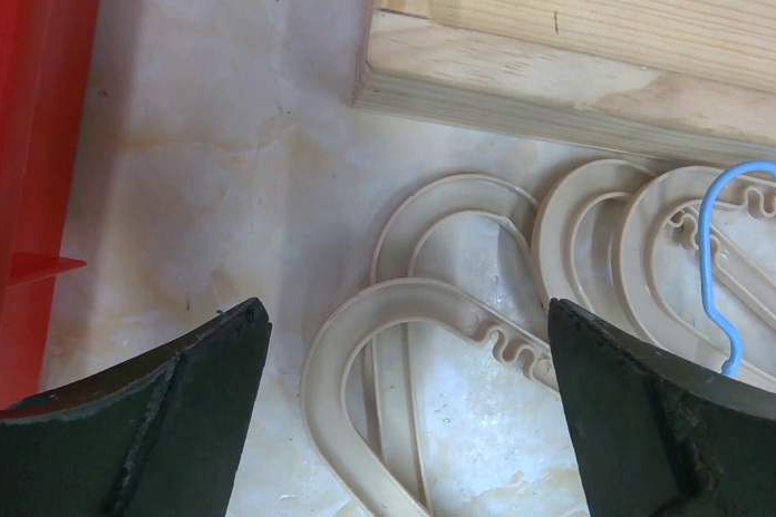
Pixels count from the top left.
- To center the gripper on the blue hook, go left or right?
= right
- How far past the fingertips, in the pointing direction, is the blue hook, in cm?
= 5.2
